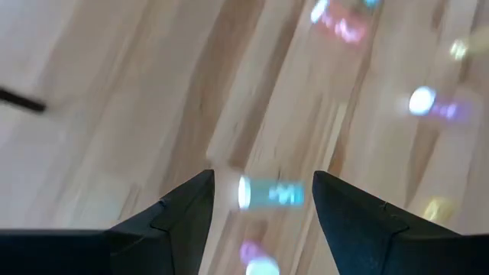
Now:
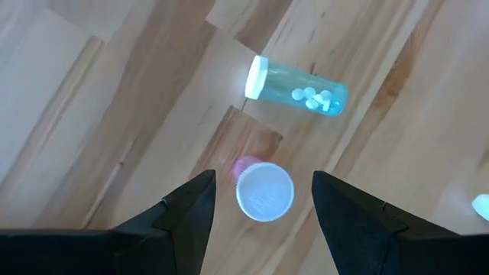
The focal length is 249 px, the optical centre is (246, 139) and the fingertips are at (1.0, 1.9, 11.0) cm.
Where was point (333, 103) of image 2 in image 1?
[296, 195]
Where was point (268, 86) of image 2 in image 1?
[253, 195]
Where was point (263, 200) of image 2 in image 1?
out of view
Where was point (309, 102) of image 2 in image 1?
[280, 200]
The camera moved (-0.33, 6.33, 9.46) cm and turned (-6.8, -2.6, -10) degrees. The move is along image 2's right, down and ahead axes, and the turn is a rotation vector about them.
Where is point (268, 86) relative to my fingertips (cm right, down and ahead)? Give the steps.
In image 1: (253, 195)
Lens distortion: small
Corrected for the turn = (253, 195) rotated by (6.8, 2.6, 10) degrees = (257, 166)
Shift in y = 166 - 86 = 80 px
Pixels from centre = 166 - 139 = 27 px
Depth = (focal length · move down - pixels from centre · move ahead) / shift = (249 · 6.33 - 27 · 9.46) / 80 = (1576.17 - 255.42) / 80 = 1320.75 / 80 = 16.5 cm
Right of the camera = (x - centre x) · depth / focal length = (268 - 246) · 16.5 / 249 = 1.5 cm
Down from the camera = (y - centre y) · depth / focal length = (86 - 139) · 16.5 / 249 = -3.5 cm
Offset = (right, down, depth) - fingertips = (1.5, -3.5, 16.5) - (1.0, 1.9, 11.0) = (0.5, -5.4, 5.5) cm
If I closed now, would that point be between the fingertips? no
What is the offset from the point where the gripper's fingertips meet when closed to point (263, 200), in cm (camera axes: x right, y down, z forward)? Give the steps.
In image 1: out of view, so can't triangulate
Depth ≈ 12.0 cm
Right of the camera = (x - centre x) · depth / focal length = (263 - 246) · 12.0 / 249 = 0.8 cm
Down from the camera = (y - centre y) · depth / focal length = (200 - 139) · 12.0 / 249 = 2.9 cm
Offset = (right, down, depth) - fingertips = (0.8, 2.9, 12.0) - (1.0, 1.9, 11.0) = (-0.2, 1.0, 1.0) cm
If I closed now, would that point be between the fingertips? maybe
